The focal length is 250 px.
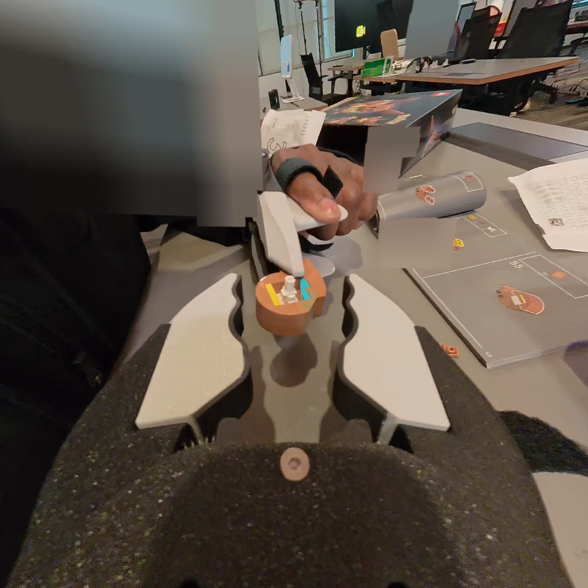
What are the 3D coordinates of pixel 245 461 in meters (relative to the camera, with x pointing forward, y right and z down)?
(0.050, -0.010, 0.034)

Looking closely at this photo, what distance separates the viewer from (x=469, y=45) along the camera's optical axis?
3.023m

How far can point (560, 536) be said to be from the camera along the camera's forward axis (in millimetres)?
113

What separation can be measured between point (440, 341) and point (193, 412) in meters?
0.192

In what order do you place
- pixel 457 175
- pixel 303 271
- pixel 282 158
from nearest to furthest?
pixel 303 271 → pixel 282 158 → pixel 457 175

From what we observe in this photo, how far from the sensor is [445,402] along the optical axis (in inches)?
2.59

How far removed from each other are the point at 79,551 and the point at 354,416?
2.43 inches

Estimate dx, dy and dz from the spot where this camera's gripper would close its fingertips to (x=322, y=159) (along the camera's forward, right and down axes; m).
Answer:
(0.053, 0.023, -0.098)

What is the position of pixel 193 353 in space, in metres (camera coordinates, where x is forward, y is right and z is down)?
(0.078, -0.032, 0.019)

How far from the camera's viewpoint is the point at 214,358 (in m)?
0.077

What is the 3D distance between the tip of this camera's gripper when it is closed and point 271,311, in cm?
3.6

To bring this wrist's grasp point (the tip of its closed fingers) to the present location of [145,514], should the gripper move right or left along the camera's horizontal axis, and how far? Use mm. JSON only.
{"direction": "left", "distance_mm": 25}

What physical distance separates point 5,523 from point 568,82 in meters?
6.344

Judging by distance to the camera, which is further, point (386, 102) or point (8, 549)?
point (386, 102)

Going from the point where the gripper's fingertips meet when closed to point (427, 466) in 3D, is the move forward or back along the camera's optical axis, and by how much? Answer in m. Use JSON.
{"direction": "back", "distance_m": 0.094}

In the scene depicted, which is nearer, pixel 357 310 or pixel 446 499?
pixel 446 499

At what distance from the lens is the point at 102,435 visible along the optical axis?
57mm

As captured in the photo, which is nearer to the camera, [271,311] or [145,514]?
[145,514]

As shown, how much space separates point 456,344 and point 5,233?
31.2cm

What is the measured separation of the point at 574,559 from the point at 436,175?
440 mm

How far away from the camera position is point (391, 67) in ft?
9.547

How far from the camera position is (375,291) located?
0.363ft

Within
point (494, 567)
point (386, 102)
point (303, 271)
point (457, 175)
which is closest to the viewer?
point (494, 567)

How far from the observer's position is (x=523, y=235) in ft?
0.873

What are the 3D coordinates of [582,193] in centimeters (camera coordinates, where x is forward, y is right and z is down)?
(27.7, 32.4, -11.3)

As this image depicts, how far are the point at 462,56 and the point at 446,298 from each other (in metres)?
3.855

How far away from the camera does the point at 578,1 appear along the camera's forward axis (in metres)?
3.980
